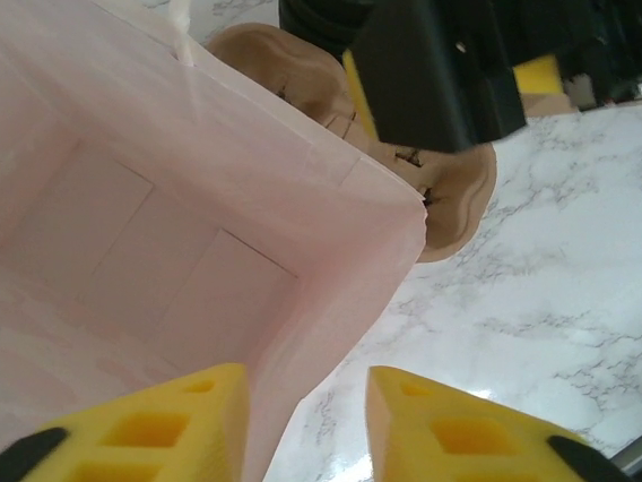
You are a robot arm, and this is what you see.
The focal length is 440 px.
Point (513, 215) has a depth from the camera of 39.8 centimetres.
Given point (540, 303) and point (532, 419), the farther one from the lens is point (540, 303).
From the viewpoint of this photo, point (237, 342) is 34.5 centimetres away.
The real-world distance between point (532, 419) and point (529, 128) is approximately 39.8 centimetres.
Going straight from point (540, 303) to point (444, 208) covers 14.9 centimetres.
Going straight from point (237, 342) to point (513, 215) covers 26.3 centimetres.
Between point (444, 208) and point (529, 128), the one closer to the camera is point (444, 208).
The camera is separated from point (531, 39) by 13.8 centimetres.
